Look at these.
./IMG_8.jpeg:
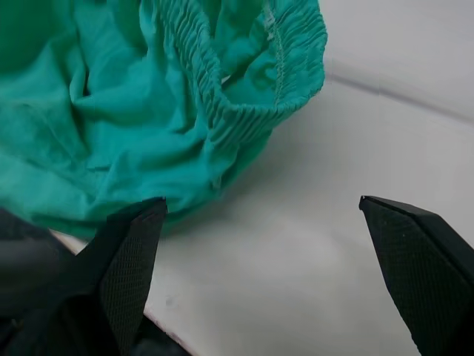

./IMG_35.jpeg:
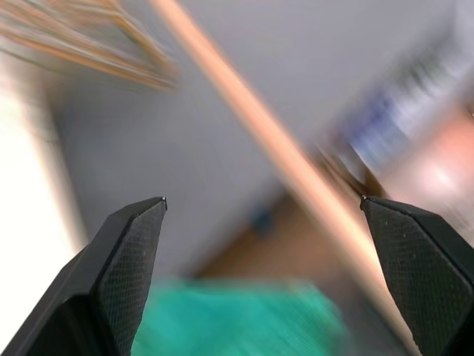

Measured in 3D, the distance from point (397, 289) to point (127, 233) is 0.074 metres.
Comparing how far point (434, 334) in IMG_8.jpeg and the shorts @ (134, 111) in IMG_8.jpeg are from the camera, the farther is the shorts @ (134, 111) in IMG_8.jpeg.
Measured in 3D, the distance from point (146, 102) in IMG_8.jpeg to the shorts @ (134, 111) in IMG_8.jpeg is 0.009 metres.
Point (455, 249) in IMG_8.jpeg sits 0.064 metres from the camera.
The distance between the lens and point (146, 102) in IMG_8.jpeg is 0.165 metres.
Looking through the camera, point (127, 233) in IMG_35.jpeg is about 0.073 metres away.
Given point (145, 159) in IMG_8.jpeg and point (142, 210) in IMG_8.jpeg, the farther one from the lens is point (145, 159) in IMG_8.jpeg.
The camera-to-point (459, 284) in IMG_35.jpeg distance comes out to 0.061 metres.
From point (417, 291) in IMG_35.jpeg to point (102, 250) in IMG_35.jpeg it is 0.078 metres.
